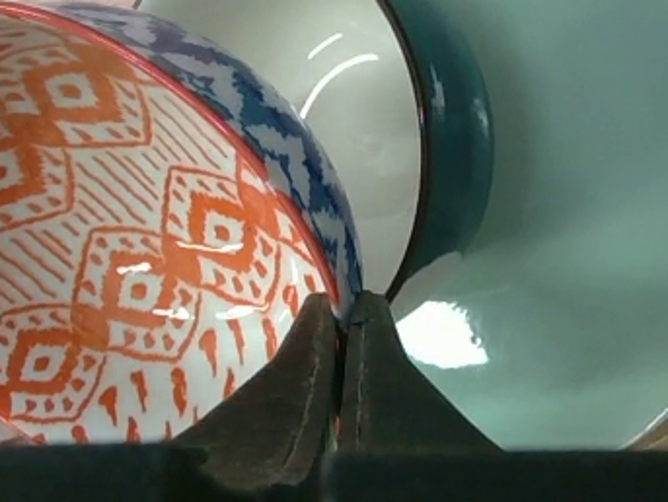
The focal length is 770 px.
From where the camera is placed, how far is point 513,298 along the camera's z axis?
0.703 feet

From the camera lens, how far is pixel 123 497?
0.036 metres

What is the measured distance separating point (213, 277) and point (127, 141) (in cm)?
3.8

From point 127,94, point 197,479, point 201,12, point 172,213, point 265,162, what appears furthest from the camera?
point 201,12

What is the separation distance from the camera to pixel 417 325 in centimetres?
23.7

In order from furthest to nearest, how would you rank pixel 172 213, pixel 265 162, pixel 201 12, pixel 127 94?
pixel 201 12 → pixel 172 213 → pixel 127 94 → pixel 265 162

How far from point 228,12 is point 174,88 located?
0.090 meters

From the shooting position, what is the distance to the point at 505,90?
211mm

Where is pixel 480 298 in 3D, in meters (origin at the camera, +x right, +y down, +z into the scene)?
(0.043, 0.014, 0.221)

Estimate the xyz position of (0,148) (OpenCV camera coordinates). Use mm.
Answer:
(-75, -23, 176)

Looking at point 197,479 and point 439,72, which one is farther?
point 439,72

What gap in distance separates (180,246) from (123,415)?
4.3 centimetres

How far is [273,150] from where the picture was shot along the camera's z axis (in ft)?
0.426

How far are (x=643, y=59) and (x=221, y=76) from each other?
0.108 metres

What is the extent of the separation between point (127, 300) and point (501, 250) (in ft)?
0.333

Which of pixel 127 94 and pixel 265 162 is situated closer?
pixel 265 162

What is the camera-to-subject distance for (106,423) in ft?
0.621

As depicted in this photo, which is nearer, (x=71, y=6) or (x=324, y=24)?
(x=71, y=6)

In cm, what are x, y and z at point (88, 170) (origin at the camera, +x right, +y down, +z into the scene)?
(-5.8, -1.9, 18.3)

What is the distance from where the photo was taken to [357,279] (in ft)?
0.470

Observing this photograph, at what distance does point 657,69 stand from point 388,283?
8.3cm

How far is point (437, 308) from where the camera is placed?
0.761ft

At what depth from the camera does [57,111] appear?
0.172 metres
